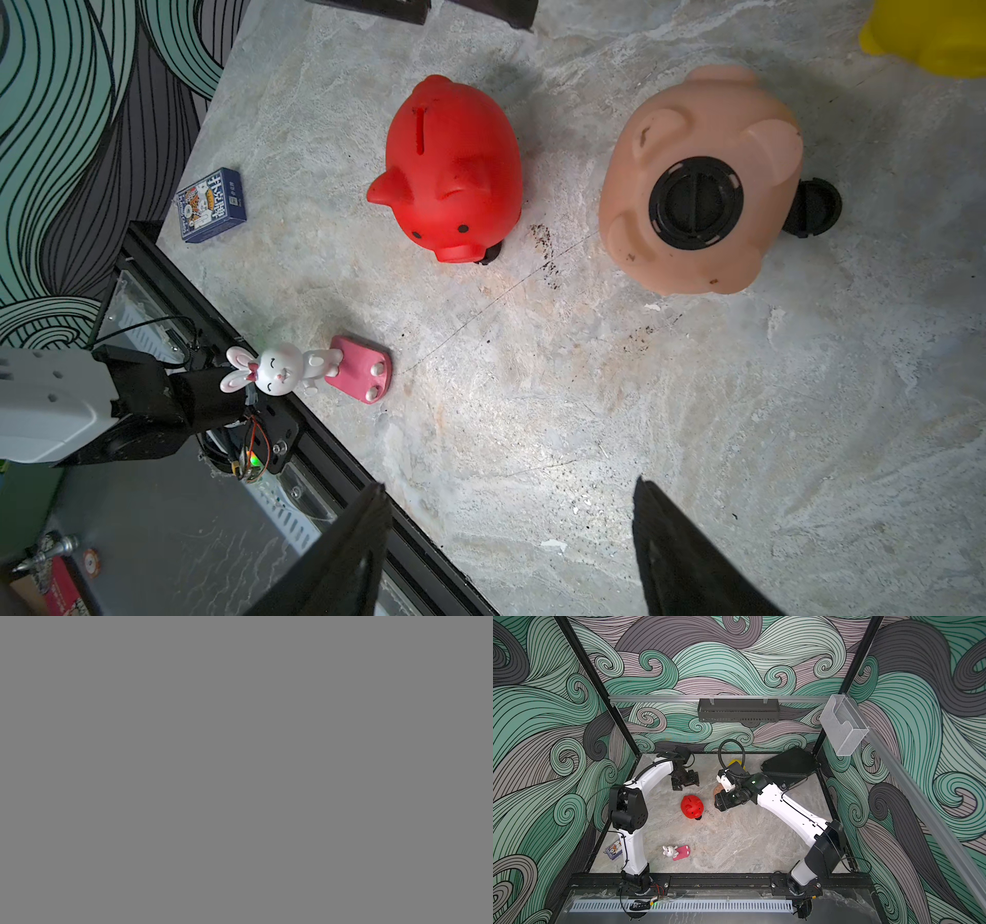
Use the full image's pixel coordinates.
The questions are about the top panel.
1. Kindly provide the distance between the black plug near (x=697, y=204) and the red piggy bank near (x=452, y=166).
distance from the black plug near (x=697, y=204) to the red piggy bank near (x=452, y=166) is roughly 0.144 m
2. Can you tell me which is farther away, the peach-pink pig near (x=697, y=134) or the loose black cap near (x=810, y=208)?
Of the peach-pink pig near (x=697, y=134) and the loose black cap near (x=810, y=208), the one with the larger depth is the loose black cap.
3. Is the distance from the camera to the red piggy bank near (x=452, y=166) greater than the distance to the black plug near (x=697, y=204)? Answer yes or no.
yes
